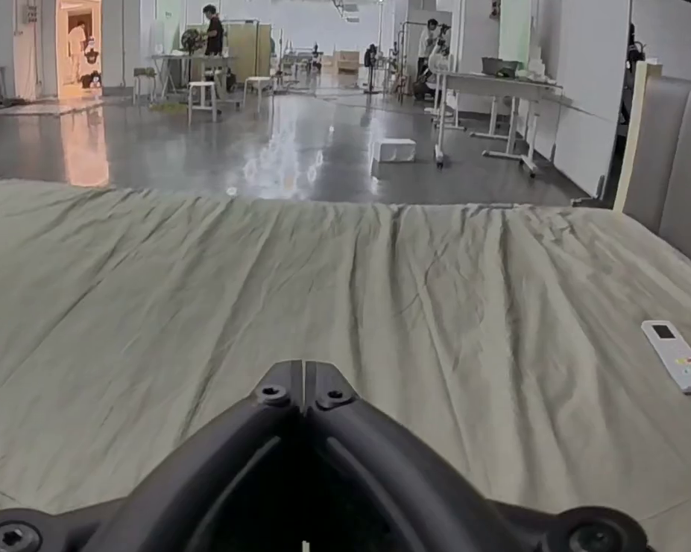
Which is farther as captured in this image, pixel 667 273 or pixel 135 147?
pixel 135 147

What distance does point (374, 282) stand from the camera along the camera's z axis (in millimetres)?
633

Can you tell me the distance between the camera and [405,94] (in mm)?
6256

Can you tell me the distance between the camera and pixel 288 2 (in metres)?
5.871

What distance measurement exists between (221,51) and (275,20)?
133.5cm

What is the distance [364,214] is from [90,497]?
71.5 cm

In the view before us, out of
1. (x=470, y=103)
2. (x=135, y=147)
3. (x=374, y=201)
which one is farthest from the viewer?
(x=470, y=103)

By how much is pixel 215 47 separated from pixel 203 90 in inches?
64.97

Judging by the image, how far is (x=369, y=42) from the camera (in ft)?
19.791

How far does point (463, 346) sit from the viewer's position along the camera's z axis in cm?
50.7

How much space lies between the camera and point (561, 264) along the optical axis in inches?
27.59

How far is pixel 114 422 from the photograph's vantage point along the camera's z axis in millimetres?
355

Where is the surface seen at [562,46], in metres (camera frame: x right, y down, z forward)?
(1.831, -1.758, 2.817)

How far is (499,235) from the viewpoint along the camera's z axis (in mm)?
799

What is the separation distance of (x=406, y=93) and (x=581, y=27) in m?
4.068

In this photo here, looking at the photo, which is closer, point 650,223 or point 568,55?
point 650,223

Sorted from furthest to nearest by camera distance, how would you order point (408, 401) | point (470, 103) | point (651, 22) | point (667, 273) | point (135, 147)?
point (651, 22) > point (470, 103) > point (135, 147) > point (667, 273) > point (408, 401)

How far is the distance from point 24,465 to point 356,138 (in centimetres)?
393.3

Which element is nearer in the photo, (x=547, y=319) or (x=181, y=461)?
(x=181, y=461)

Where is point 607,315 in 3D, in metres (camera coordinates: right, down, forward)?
(0.388, 0.075, 0.560)

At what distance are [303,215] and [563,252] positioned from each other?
0.517 meters

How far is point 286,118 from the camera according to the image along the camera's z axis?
4.684 metres

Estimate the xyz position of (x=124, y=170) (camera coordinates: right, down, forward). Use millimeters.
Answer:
(-1622, -725, 2740)
